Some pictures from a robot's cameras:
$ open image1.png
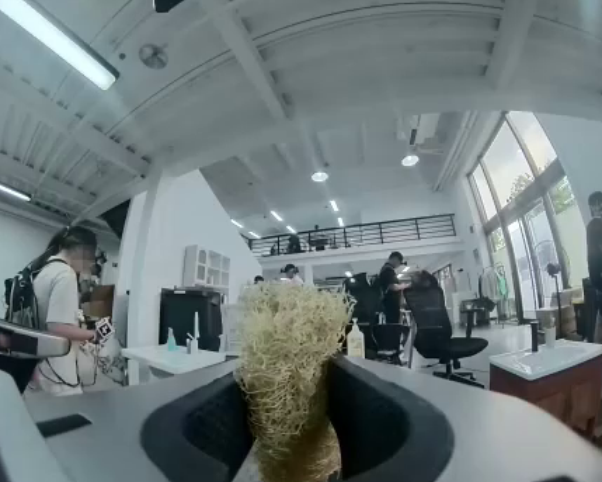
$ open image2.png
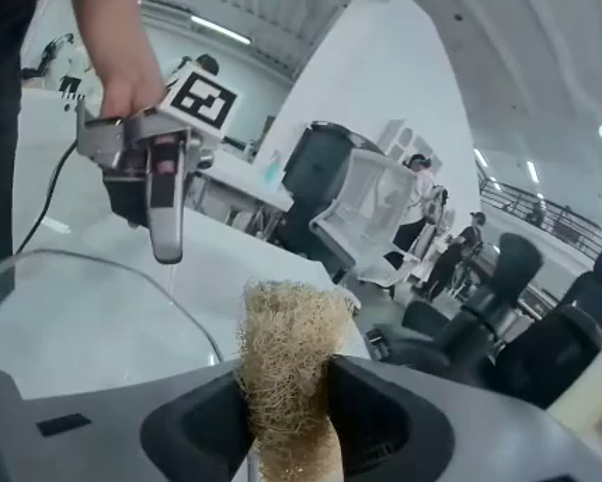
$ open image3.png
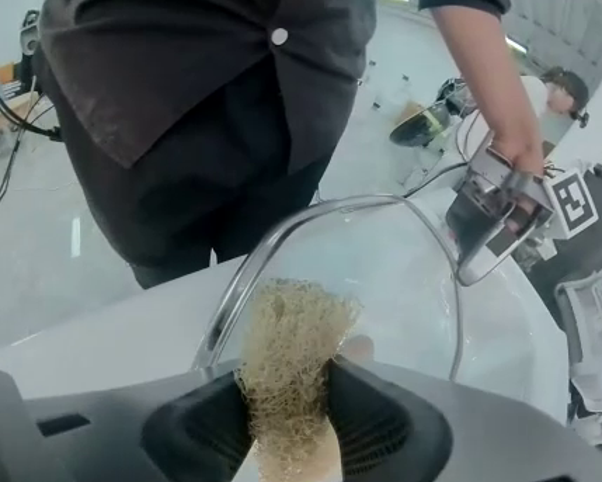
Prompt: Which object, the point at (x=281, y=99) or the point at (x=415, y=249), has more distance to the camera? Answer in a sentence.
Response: I'd go with the point at (x=415, y=249).

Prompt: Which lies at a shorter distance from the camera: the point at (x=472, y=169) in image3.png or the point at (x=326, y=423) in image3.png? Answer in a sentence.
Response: The nearer one is the point at (x=326, y=423) in image3.png.

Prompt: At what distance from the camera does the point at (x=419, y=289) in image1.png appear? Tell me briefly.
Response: Somewhere near 2.01 metres.

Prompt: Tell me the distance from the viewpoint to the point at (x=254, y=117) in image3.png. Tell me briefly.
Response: 0.17 metres, roughly.

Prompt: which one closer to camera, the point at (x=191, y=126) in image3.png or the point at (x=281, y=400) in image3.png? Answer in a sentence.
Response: The point at (x=281, y=400) in image3.png sits closer.

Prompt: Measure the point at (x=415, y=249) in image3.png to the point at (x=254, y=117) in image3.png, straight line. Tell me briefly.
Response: Approximately 0.27 metres.

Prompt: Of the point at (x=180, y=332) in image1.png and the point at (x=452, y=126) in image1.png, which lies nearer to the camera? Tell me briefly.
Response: the point at (x=180, y=332) in image1.png

